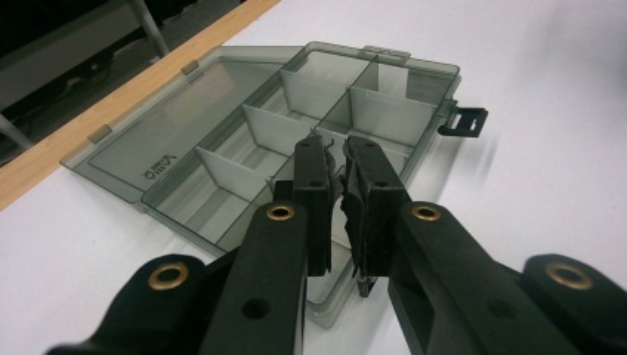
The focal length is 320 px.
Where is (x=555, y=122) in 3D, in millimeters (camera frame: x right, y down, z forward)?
(182, -42, 239)

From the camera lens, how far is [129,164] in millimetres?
255

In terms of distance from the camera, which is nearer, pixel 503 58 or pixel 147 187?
pixel 147 187

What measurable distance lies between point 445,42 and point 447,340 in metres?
0.343

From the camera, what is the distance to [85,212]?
24.7 cm

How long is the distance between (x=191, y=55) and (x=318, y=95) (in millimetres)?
265

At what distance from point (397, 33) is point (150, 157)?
28.5 cm

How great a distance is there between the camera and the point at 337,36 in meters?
0.370

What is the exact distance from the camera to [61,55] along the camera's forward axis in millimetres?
1358

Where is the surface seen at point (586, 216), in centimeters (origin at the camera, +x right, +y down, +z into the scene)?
(16.1, 2.3, 18.8)

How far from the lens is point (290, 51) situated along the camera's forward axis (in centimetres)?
31.5

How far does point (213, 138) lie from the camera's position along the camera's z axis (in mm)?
225

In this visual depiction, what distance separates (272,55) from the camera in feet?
1.081

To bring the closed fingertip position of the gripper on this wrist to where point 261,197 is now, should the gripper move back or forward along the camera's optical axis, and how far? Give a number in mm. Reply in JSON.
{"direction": "forward", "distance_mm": 69}

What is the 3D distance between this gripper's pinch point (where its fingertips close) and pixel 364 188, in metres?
0.025

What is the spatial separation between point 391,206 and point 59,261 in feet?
0.803

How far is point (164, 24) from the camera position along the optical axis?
2061 mm

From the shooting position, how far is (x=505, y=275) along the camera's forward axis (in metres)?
0.058

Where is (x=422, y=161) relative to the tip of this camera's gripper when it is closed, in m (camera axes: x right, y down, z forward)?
(0.066, -0.013, 0.112)

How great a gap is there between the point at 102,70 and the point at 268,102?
1999 millimetres

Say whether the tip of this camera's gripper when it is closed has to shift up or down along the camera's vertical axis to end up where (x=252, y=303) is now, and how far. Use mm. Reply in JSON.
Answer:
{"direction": "down", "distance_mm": 19}

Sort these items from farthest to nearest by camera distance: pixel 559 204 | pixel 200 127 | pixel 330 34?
1. pixel 330 34
2. pixel 200 127
3. pixel 559 204

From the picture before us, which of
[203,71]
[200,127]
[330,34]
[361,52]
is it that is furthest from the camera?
[330,34]

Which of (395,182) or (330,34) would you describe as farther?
(330,34)

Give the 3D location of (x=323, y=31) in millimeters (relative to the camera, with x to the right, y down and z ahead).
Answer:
(12, -174, 382)

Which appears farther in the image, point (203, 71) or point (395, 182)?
point (203, 71)

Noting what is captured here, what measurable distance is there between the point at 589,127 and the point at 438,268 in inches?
9.91
